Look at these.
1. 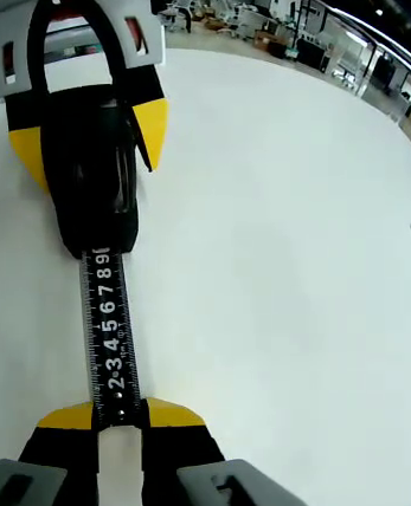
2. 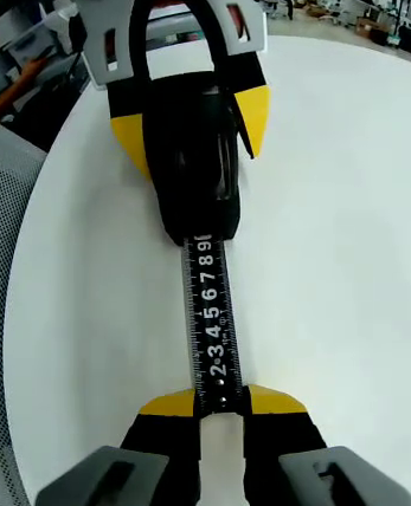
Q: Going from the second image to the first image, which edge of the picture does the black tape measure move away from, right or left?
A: right
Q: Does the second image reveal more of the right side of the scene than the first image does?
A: no
